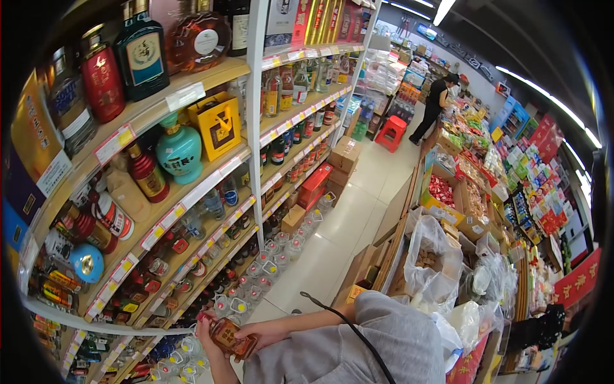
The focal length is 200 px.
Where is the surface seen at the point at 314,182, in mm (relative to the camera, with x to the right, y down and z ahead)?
(74, -114, 1542)

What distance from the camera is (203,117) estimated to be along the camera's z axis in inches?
18.46

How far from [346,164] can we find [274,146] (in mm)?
851

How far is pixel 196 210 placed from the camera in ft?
2.40

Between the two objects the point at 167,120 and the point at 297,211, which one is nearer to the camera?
the point at 167,120

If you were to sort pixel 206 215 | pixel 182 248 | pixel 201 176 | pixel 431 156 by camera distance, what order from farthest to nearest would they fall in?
pixel 431 156 > pixel 206 215 > pixel 182 248 > pixel 201 176

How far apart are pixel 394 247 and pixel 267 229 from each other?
928 mm

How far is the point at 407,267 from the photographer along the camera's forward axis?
30.88 inches

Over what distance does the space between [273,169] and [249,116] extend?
18.44 inches

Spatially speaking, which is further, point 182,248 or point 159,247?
point 182,248

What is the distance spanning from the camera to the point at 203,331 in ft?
1.02

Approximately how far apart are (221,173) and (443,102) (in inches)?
122.16

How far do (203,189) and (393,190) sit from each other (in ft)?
7.27

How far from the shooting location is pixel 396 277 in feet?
3.03

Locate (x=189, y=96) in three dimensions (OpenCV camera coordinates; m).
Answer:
(-0.244, -0.212, 0.324)

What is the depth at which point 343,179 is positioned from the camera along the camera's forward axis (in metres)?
1.77

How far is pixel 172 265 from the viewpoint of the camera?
0.64m

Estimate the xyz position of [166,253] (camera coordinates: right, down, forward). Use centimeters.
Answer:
(-56.6, 23.1, 63.9)

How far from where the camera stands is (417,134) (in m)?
2.95

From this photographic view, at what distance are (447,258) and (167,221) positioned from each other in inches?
49.29

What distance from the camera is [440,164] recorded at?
1242 mm

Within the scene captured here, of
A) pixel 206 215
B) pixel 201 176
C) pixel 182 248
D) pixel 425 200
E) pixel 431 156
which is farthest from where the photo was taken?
pixel 431 156

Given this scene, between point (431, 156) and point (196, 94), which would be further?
point (431, 156)
